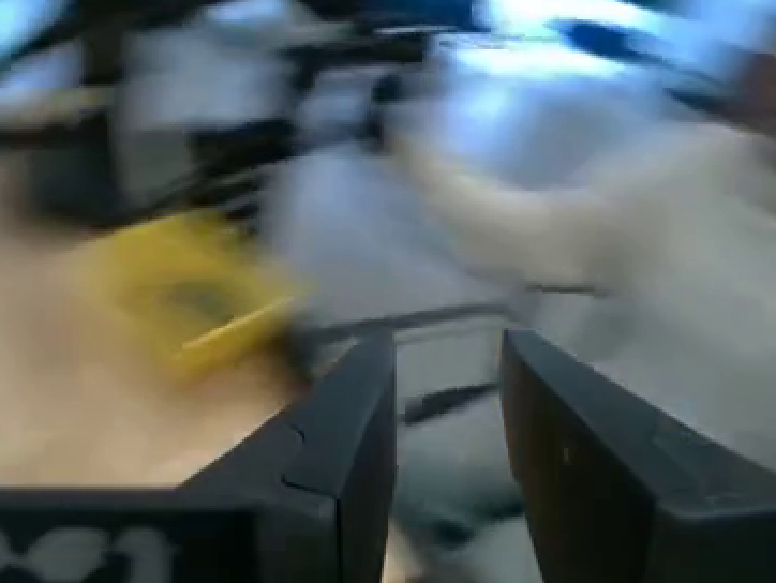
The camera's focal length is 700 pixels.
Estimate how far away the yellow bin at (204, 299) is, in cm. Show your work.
Real size: about 13.1 cm
Edges: (136, 335), (239, 239)
Size in the image = sqrt((239 - 136)^2 + (335 - 239)^2) = 141 px
Depth = focal length * real size / size in the image = 700 * 13.1 / 141 = 65.0 cm
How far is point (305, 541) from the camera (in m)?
0.036
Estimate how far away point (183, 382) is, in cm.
55.1
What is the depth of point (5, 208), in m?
0.675
